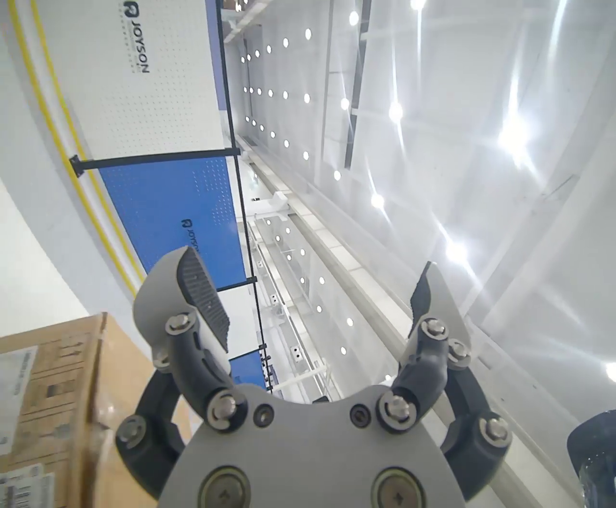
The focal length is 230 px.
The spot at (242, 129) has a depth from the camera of 1351 cm.
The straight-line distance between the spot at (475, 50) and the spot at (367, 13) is 395 cm.
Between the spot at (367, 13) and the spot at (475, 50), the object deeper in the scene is the spot at (367, 13).
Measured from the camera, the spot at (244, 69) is 1171 cm away.
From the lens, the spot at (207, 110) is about 170 cm away.
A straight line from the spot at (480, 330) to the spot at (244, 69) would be 1565 cm long.
